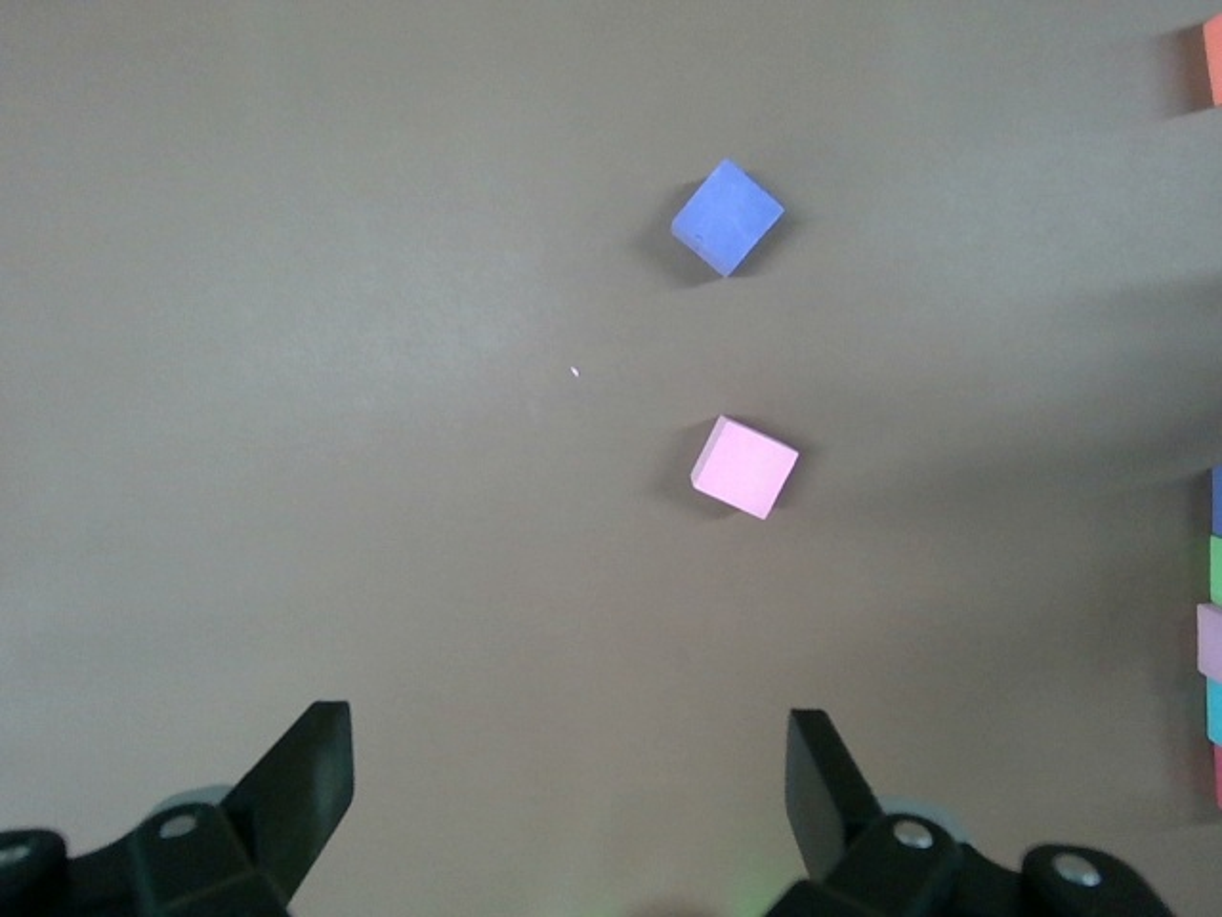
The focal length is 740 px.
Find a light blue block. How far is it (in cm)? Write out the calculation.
Location: (732, 211)
Edges: (695, 253), (755, 183)
Size in pixels = sqrt((755 - 695)**2 + (253 - 183)**2) = 92 px
True size ~ 6.6 cm
Depth = focal length * true size / size in pixels = 740 * 6.6 / 92 = 53.1 cm
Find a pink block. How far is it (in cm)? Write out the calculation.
Location: (745, 467)
Edges: (703, 449), (782, 486)
Size in pixels = sqrt((782 - 703)**2 + (486 - 449)**2) = 87 px
True size ~ 6.9 cm
Depth = focal length * true size / size in pixels = 740 * 6.9 / 87 = 58.7 cm
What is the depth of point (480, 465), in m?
0.653
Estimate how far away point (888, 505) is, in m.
0.642
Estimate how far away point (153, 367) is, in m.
0.653
